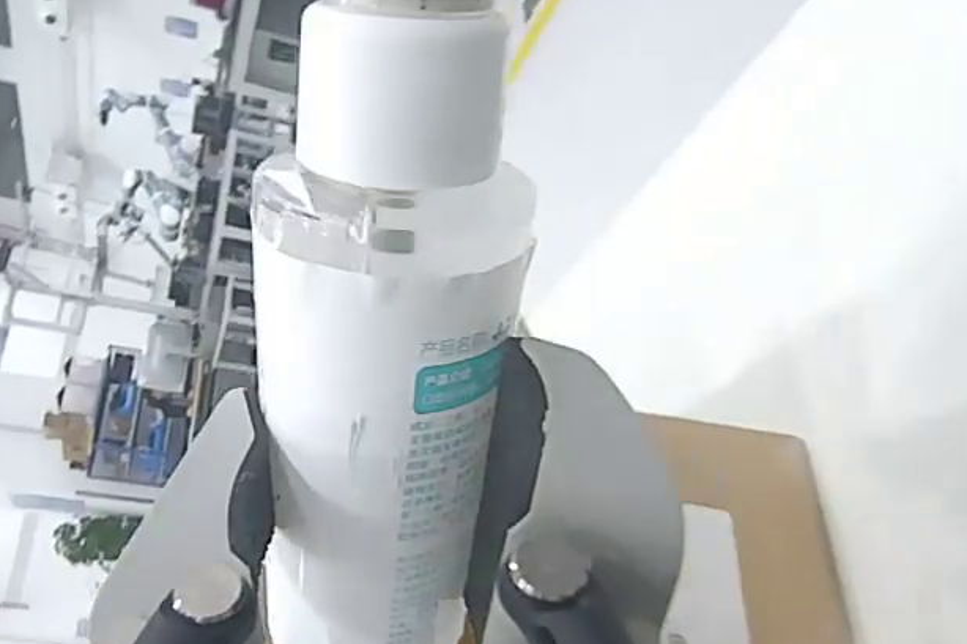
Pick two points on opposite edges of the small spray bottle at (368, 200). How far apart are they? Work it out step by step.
Real span ≈ 3.4 cm
Endpoints: (255, 194), (533, 210)
Apparent span = √((533 − 255)² + (210 − 194)²) = 278 px
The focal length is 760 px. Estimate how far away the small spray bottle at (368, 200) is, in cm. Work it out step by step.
Distance = focal length × real span ÷ apparent span = 760 × 3.4 ÷ 278 = 9.3 cm
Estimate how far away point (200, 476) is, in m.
0.108
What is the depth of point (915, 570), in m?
0.356
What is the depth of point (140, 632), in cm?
8.4
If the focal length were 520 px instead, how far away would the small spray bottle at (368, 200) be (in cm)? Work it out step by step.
Distance = focal length × real span ÷ apparent span = 520 × 3.4 ÷ 278 = 6.4 cm
